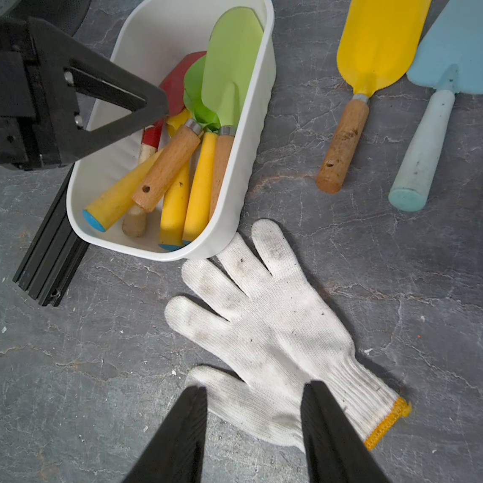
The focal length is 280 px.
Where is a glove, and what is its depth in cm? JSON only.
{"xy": [275, 333], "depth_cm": 24.5}
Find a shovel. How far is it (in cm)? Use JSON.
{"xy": [461, 55], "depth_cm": 24.4}
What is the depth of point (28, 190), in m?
0.381
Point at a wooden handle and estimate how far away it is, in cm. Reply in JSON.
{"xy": [332, 175], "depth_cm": 23.1}
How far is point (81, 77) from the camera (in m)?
0.178
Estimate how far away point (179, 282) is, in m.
0.289
